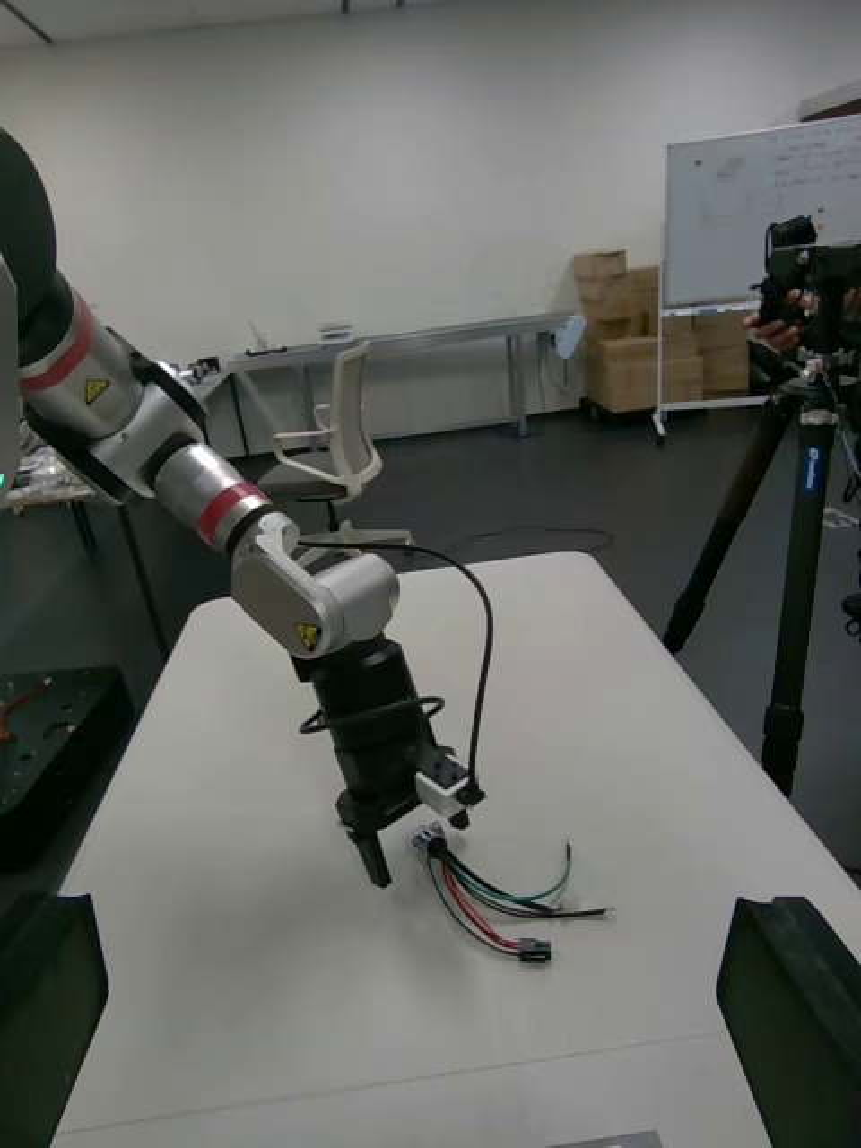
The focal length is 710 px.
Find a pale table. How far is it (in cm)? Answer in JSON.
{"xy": [217, 1003], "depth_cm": 56.1}
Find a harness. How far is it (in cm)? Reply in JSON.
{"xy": [513, 895], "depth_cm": 62.2}
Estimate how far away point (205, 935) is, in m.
0.622
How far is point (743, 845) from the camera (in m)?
0.644
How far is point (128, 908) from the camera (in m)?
0.660
